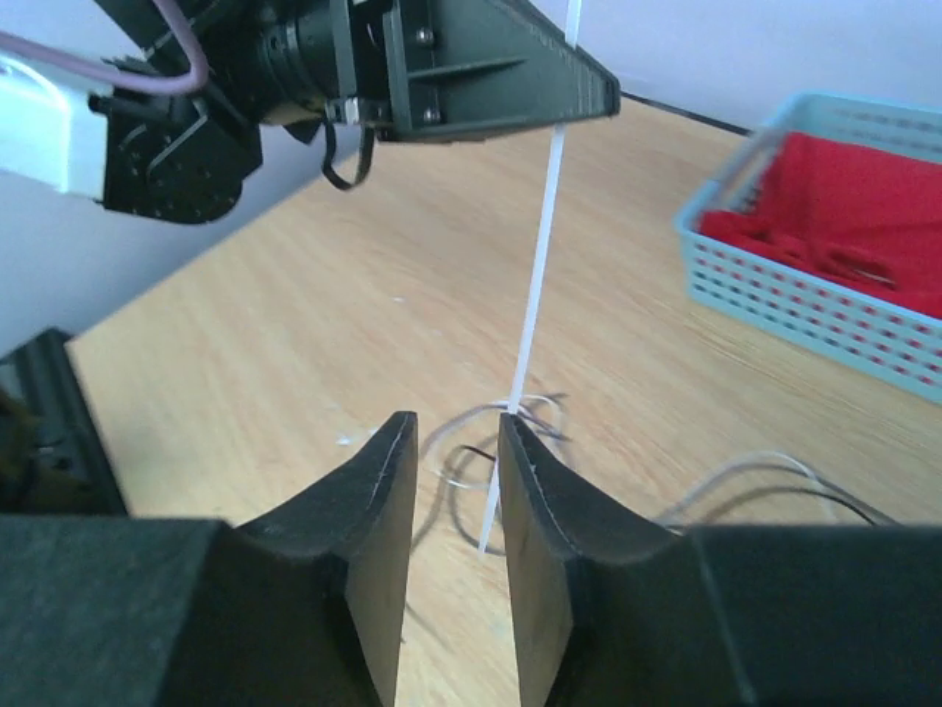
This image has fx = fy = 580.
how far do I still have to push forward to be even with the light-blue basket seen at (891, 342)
About 16.6 cm
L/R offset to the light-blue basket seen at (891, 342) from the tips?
27.8 cm to the right
